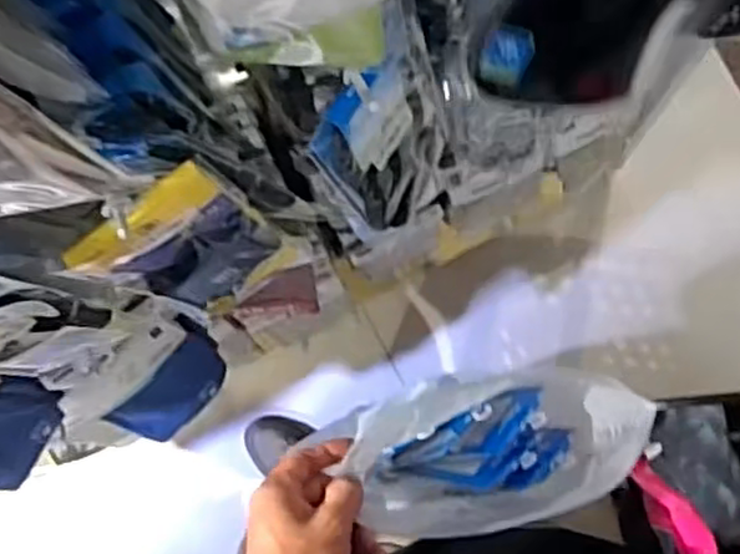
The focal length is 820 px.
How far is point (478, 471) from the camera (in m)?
0.616
